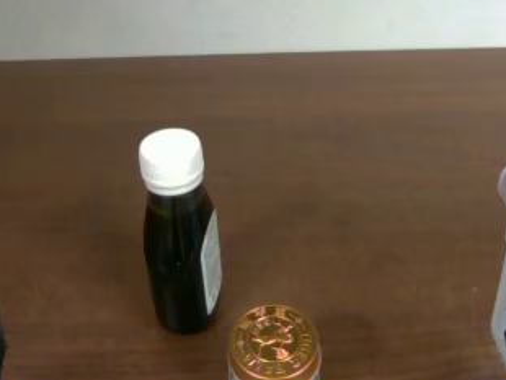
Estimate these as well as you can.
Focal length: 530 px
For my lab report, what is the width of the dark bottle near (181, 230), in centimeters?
approximately 3.8 centimeters
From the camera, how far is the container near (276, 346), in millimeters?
approximately 225 millimeters
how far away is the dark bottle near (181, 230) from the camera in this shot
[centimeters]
approximately 25.8 centimeters
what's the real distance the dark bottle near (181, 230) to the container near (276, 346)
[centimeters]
approximately 7.0 centimeters
